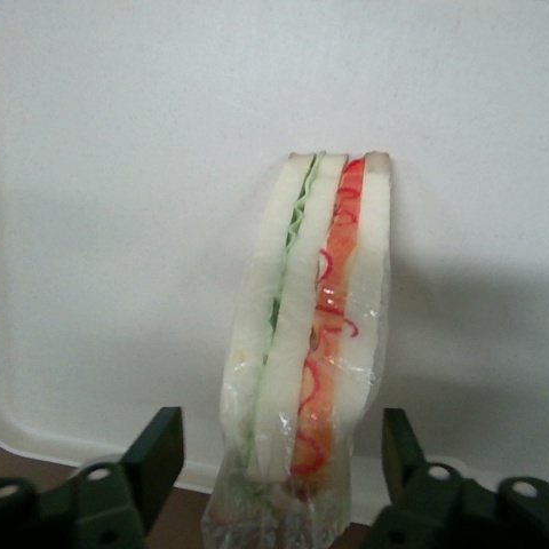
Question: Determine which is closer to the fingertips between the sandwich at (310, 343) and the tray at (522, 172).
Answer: sandwich

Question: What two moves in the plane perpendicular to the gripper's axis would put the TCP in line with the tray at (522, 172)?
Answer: 10.1 cm to the right; 9.4 cm up

